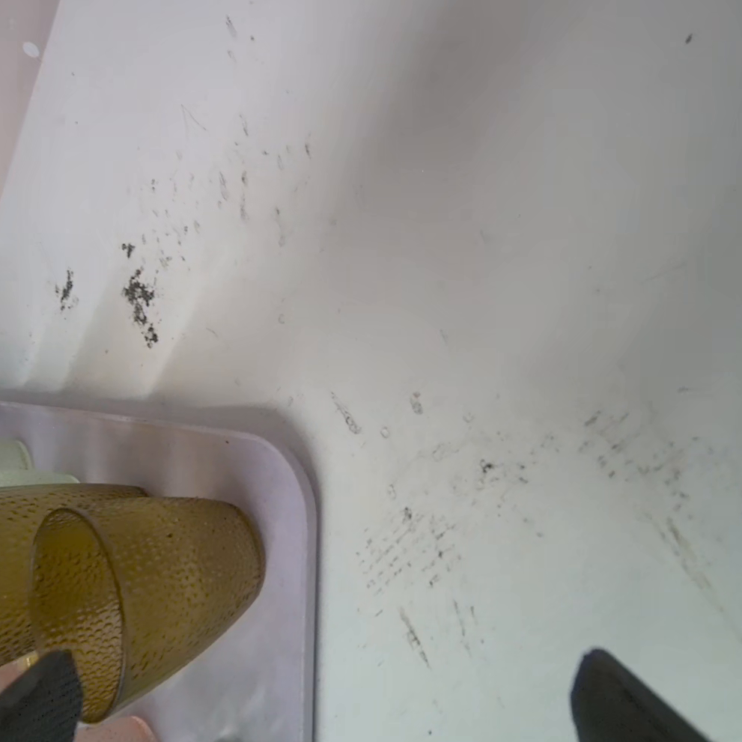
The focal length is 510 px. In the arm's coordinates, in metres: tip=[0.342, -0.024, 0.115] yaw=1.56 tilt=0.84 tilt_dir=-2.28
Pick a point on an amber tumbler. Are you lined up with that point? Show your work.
Amber tumbler: at (146, 573)
Going straight down, the gripper lands at: (514, 550)
Error right in the image ≈ -0.104 m
Error up in the image ≈ -0.010 m
Image right, in the arm's axes = (cos(yaw), sin(yaw)) = (cos(1.56), sin(1.56)) = (0.011, 1.000)
Image up, in the arm's axes = (-sin(yaw), cos(yaw)) = (-1.000, 0.011)
Move = error right · image right + error up · image up = -0.104 · (0.011, 1.000) + (-0.010) · (-1.000, 0.011) = (0.009, -0.104) m
Target = tip + move = (0.342, -0.024) + (0.009, -0.104) = (0.351, -0.128) m
Distance to move = √(0.009² + (-0.104)²) = 0.104 m
Lined up (within 0.02 m)? 0.104 ≥ 0.02, so no
